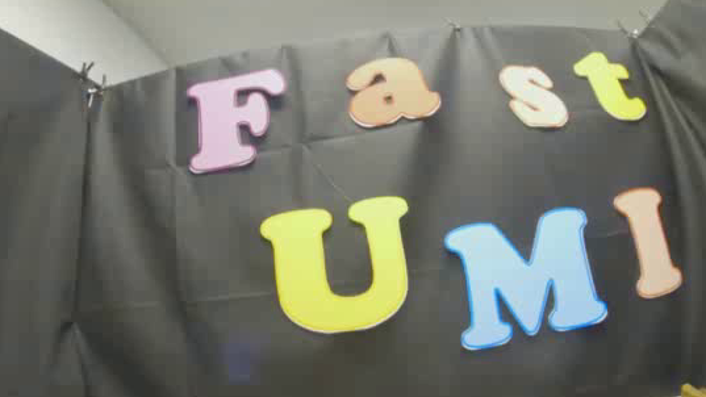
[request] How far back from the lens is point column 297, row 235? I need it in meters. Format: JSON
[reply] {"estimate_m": 0.959}
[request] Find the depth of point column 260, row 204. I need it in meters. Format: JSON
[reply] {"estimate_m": 1.009}
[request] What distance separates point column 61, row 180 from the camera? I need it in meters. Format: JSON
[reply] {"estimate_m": 1.008}
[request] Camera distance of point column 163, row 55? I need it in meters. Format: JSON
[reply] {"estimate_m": 3.038}
